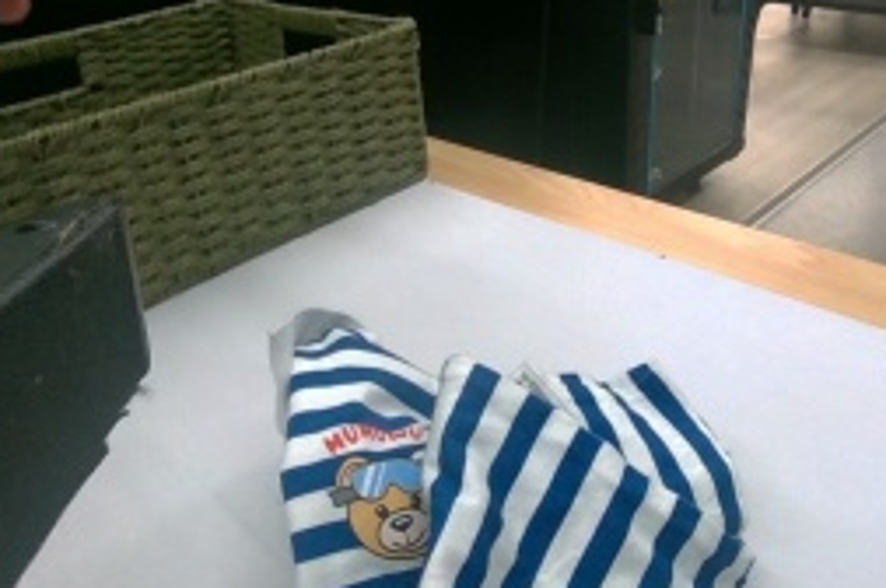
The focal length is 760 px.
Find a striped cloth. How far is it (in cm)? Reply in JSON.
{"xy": [576, 554], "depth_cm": 22.7}
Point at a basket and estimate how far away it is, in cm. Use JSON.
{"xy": [222, 110], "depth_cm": 44.7}
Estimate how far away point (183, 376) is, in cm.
39.1
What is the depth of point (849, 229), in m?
1.86
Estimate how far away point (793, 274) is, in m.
0.47
